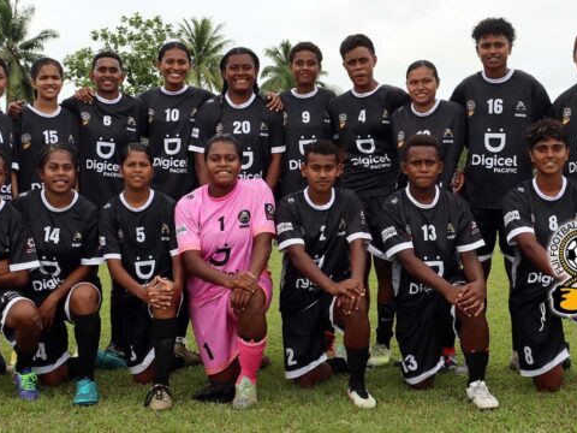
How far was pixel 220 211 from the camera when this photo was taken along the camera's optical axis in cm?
447

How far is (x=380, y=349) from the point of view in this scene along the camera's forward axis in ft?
16.8

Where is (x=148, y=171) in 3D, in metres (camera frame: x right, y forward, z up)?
(-0.96, 4.52, 0.31)

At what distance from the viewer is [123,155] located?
469cm

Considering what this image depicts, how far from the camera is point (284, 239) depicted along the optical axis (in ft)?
14.4

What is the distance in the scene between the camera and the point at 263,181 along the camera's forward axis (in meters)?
4.89

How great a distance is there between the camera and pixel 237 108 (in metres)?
5.35

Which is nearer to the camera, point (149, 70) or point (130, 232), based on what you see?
point (130, 232)

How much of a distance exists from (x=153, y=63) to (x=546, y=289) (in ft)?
89.7

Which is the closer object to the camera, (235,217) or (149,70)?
(235,217)

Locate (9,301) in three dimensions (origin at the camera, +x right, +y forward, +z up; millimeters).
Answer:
(-1809, 4258, -548)

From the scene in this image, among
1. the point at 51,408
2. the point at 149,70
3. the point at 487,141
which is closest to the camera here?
the point at 51,408

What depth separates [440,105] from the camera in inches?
197

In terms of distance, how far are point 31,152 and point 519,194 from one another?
362cm

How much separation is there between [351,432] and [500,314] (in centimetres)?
350

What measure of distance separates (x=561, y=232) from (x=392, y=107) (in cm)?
165

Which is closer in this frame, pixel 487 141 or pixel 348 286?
pixel 348 286

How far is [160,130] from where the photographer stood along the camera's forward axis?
5450mm

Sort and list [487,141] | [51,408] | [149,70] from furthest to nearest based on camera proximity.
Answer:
[149,70], [487,141], [51,408]

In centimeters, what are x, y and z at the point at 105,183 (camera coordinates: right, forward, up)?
(-148, 534, 27)

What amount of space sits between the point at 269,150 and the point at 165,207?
1.13 m

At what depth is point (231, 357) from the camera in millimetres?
4434

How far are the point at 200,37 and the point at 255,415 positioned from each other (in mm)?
35859
